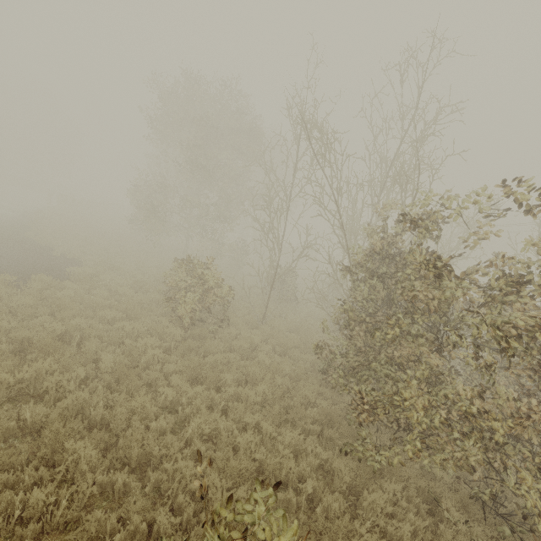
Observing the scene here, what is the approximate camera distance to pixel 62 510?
3.83m

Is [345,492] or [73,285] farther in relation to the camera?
[73,285]

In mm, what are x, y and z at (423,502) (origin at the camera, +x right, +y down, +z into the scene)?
(3340, 5080, 5922)

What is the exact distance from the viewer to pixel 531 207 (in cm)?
427

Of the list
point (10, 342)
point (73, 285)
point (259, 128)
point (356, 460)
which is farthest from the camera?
point (259, 128)

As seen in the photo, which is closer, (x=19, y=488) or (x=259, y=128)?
(x=19, y=488)

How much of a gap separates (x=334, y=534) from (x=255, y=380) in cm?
420

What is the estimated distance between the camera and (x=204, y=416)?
5.98 m

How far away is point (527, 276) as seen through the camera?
14.7 ft

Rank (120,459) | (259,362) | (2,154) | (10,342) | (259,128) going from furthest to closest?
(2,154)
(259,128)
(259,362)
(10,342)
(120,459)

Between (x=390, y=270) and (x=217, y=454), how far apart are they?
6.30 metres

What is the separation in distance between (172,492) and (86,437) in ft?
5.97

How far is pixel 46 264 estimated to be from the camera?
45.3ft

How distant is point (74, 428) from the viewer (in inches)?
197

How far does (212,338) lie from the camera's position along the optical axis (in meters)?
10.7

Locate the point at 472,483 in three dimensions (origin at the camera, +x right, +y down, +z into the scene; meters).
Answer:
(4.97, 5.26, 6.67)

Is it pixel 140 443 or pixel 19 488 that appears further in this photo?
pixel 140 443

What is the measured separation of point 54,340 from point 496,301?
33.3 ft
